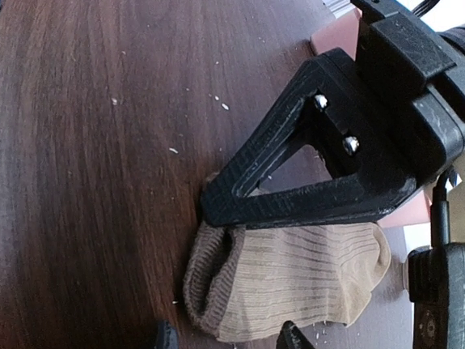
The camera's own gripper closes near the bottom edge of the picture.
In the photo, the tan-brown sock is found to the right of the gripper.
